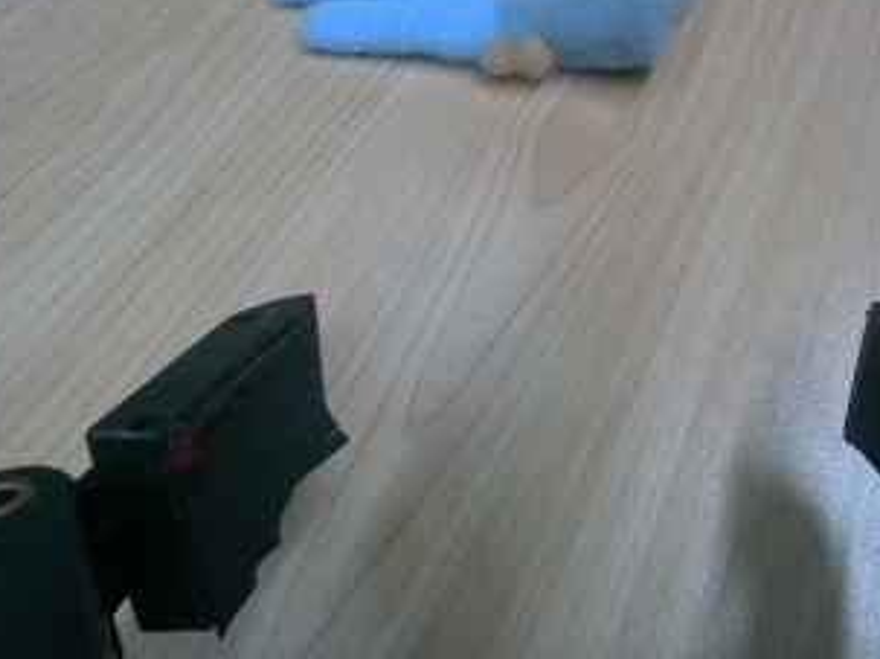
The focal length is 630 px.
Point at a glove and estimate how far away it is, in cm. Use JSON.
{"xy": [521, 18], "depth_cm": 16.6}
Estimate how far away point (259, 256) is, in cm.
14.2
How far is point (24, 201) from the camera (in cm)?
15.6
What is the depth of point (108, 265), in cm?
14.3
